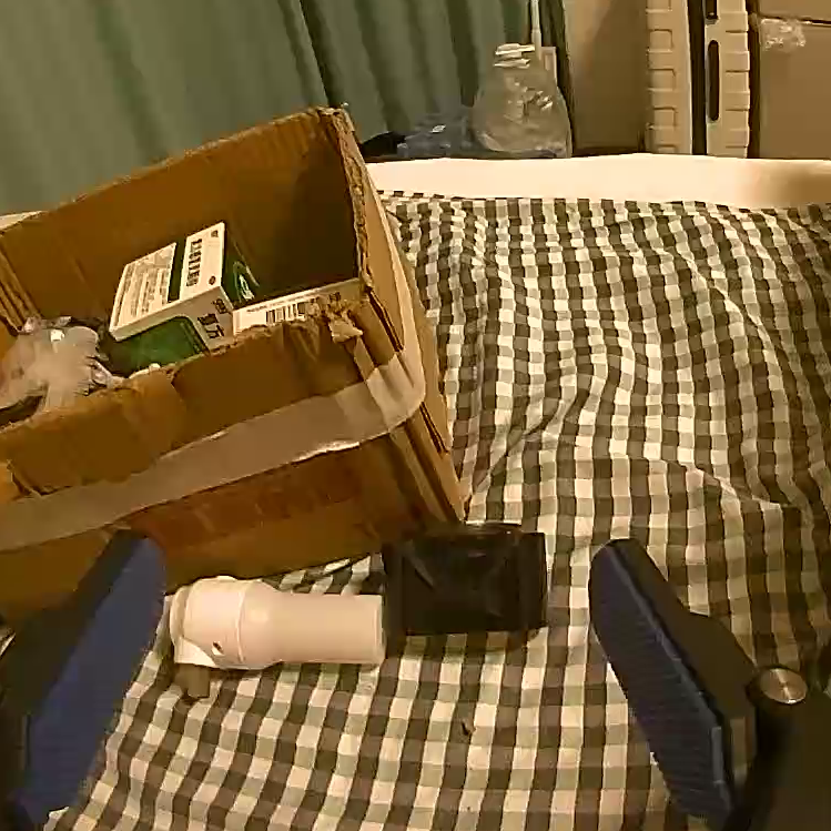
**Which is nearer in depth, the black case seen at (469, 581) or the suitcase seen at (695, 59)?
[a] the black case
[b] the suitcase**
a

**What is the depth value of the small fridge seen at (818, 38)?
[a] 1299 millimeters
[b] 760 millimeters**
a

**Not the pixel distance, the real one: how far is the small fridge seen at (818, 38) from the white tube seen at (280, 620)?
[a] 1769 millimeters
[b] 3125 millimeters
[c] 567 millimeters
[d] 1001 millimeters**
a

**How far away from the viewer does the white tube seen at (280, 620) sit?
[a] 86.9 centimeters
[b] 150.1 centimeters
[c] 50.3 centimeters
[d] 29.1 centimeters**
d

